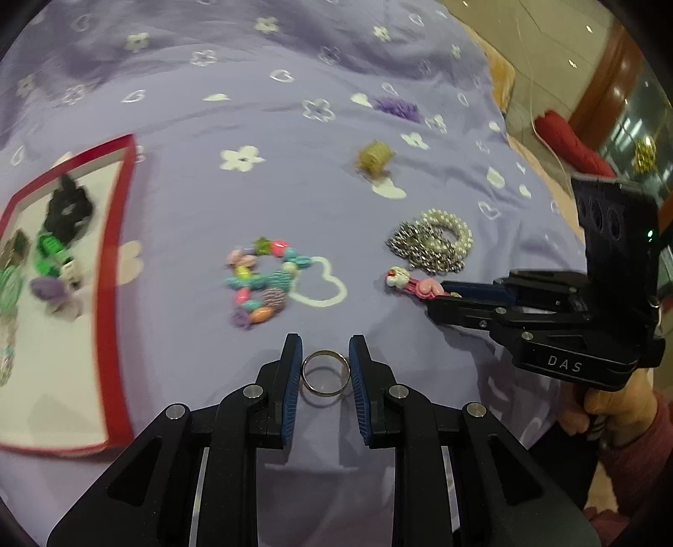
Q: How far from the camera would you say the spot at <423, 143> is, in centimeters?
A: That's 33.0 centimeters.
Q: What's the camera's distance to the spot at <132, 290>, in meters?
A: About 0.138 meters.
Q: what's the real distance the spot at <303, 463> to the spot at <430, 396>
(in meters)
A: Around 0.083 meters.
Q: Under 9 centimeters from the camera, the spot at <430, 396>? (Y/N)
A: N.
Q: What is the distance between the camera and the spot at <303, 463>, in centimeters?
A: The spot at <303, 463> sits about 10.3 centimeters away.
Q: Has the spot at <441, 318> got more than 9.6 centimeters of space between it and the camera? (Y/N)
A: Y.
